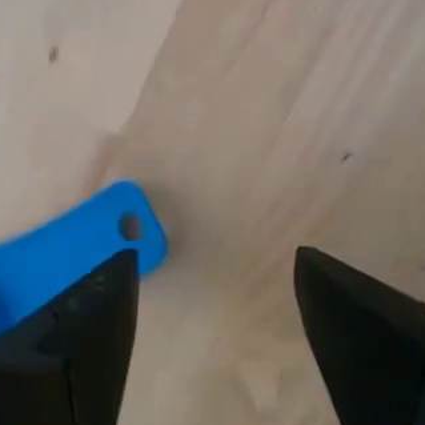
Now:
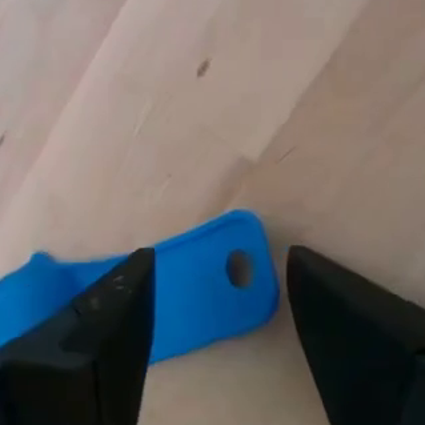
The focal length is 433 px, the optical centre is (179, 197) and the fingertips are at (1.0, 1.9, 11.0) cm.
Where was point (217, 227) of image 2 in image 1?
[103, 198]
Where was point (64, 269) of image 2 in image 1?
out of view
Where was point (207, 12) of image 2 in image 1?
[43, 0]
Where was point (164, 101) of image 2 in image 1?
[21, 88]
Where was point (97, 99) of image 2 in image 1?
out of view
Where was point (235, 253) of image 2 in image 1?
[123, 216]
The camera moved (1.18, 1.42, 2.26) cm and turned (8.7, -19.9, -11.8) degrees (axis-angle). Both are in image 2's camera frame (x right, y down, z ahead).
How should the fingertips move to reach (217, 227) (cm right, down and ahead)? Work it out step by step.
In image 1: (103, 198)
Lens distortion: small
Without the rotation = (103, 198) rotated by (-8.7, 19.9, 11.8) degrees = (249, 264)
Shift in y = 264 - 227 = 37 px
Pixels from centre = 264 - 197 = 67 px
Depth = (focal length * move down - pixels from centre * move ahead) / shift = (433 * 1.42 - 67 * 2.26) / 37 = (614.86 - 151.42) / 37 = 463.44 / 37 = 12.5 cm
Right of the camera = (x - centre x) * depth / focal length = (217 - 179) * 12.5 / 433 = 1.1 cm
Down from the camera = (y - centre y) * depth / focal length = (227 - 197) * 12.5 / 433 = 0.9 cm
Offset = (right, down, depth) - fingertips = (1.1, 0.9, 12.5) - (1.0, 1.9, 11.0) = (0.1, -1.0, 1.5) cm
Would the fingertips close on that exact spot? no
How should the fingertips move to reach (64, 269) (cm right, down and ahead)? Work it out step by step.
In image 1: out of view, so can't triangulate
Estimated depth ≈ 16.3 cm
Right of the camera = (x - centre x) * depth / focal length = (64 - 179) * 16.3 / 433 = -4.3 cm
Down from the camera = (y - centre y) * depth / focal length = (269 - 197) * 16.3 / 433 = 2.7 cm
Offset = (right, down, depth) - fingertips = (-4.3, 2.7, 16.3) - (1.0, 1.9, 11.0) = (-5.3, 0.8, 5.3) cm
Would the fingertips close on that exact spot? no
